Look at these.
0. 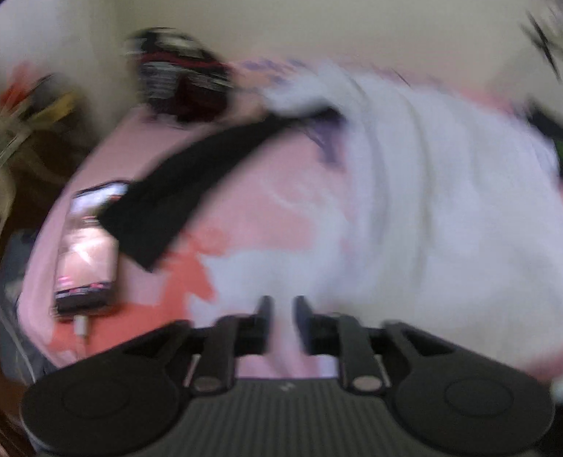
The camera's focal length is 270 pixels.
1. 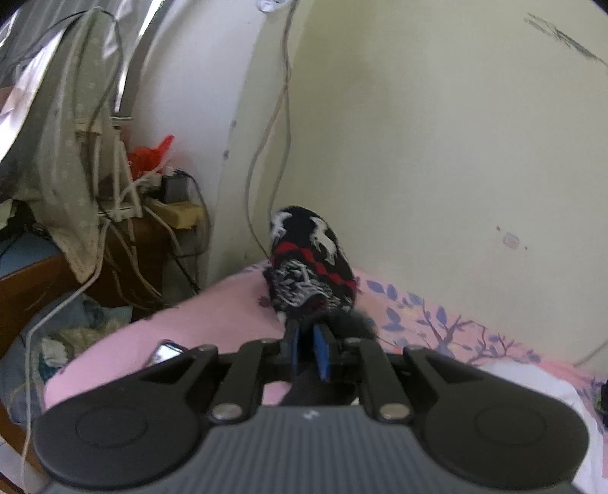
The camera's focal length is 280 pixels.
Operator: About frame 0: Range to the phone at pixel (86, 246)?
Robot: 24.5 centimetres
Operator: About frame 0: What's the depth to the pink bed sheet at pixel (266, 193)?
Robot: 28.7 centimetres
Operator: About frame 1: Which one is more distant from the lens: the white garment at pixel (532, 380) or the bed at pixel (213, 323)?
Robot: the white garment
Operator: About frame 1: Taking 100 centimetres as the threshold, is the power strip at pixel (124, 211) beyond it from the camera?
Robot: no
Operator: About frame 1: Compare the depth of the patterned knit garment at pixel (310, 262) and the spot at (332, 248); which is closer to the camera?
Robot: the patterned knit garment at pixel (310, 262)
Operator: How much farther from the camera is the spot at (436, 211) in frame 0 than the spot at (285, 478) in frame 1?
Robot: 23.1 centimetres
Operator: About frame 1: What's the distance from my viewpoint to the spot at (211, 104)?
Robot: 55.9 centimetres
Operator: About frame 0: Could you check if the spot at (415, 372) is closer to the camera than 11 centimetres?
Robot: yes
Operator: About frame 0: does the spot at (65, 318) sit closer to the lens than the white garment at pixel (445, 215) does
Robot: yes
